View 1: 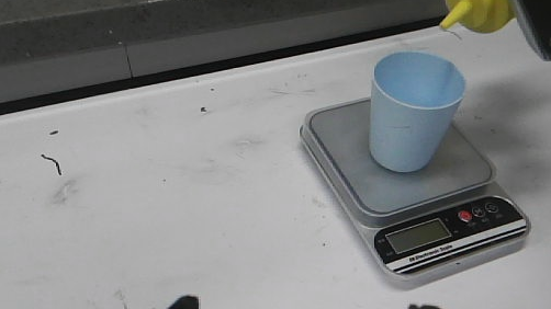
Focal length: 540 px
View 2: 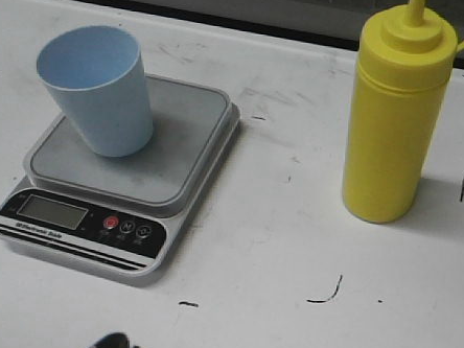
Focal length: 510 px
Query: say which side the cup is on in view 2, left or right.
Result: Left
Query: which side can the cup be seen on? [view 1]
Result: Right
